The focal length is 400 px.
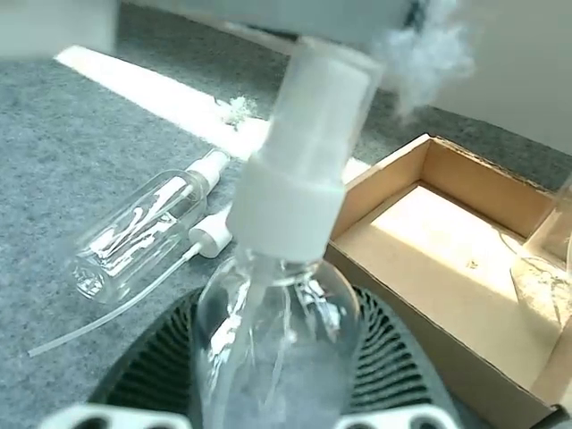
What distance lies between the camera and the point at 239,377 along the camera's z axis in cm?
9.5

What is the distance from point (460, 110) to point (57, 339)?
415 mm

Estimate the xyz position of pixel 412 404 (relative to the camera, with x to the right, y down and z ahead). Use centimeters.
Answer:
(2.3, 3.7, 8.0)

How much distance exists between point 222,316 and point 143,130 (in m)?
0.301

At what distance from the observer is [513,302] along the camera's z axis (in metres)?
0.254

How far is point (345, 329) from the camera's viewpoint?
0.324 feet

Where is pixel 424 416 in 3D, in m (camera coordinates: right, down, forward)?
(0.023, 0.037, 0.074)

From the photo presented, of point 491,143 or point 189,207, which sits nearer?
point 189,207

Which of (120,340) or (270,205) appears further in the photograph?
(120,340)

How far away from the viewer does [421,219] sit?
30.2cm

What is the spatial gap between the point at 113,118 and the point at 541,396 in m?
0.373

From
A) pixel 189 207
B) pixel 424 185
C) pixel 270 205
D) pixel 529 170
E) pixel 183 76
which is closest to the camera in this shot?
pixel 270 205

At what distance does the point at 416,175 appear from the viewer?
1.089 feet

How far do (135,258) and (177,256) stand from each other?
0.082 feet

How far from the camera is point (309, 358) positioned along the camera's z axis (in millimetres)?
96

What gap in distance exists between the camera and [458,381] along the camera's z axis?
198 mm

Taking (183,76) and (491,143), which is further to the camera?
(183,76)

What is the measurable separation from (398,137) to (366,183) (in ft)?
0.464

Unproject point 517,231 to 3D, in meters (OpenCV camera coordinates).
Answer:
(0.164, 0.013, 0.300)

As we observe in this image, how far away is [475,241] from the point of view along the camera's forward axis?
0.290 meters

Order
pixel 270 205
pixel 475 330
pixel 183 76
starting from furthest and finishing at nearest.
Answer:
pixel 183 76, pixel 475 330, pixel 270 205

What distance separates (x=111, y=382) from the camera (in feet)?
0.264

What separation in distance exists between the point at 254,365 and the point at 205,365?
0.040 ft
